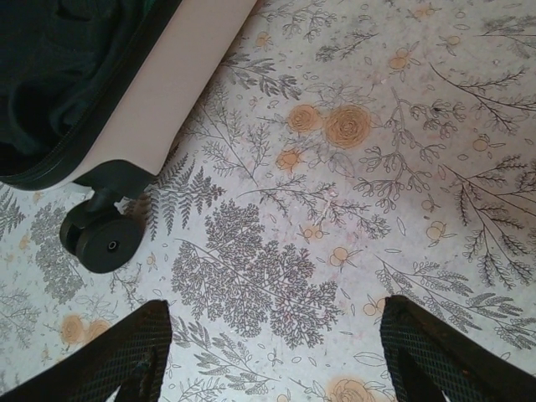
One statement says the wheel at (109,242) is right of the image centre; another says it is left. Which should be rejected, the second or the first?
The first
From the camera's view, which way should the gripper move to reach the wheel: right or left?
Left
